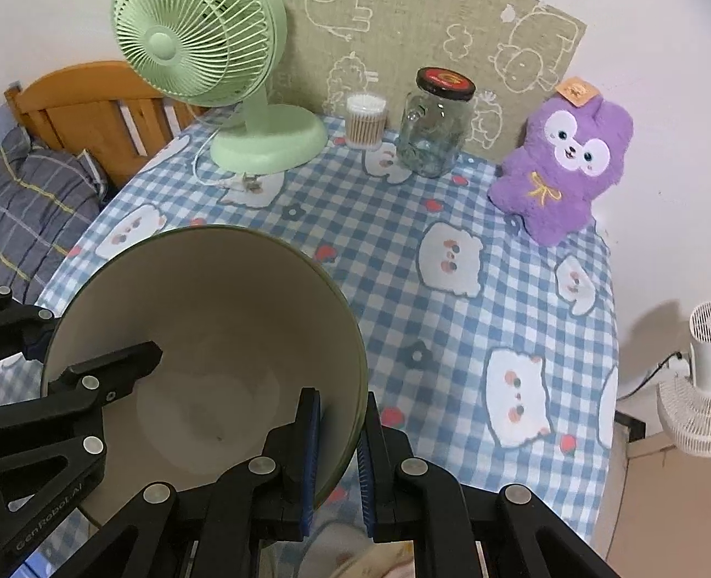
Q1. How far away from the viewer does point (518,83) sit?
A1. Looks like 0.352 m.

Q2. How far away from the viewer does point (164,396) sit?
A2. Looks like 0.138 m.

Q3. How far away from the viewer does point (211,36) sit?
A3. Looks like 0.218 m.

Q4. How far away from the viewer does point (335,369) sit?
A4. Looks like 0.120 m.

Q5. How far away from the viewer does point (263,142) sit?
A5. Looks like 0.423 m.

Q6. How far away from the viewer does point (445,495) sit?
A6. Looks like 0.064 m.

